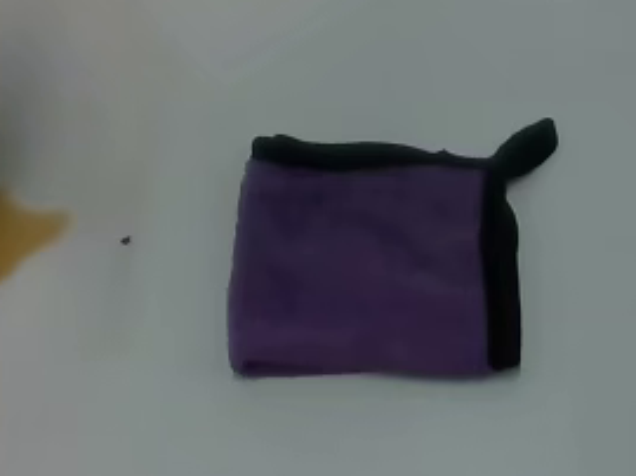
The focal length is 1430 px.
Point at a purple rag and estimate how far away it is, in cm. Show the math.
Location: (375, 260)
Edges: (237, 246), (517, 249)
Size in the image = √((517 - 237)² + (249 - 246)²) = 280 px
Actual size ≈ 11.2 cm
Depth = focal length · actual size / size in the image = 1430 · 11.2 / 280 = 57.2 cm
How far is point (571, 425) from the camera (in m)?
0.543
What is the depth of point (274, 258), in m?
0.569
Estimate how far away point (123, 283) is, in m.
0.578
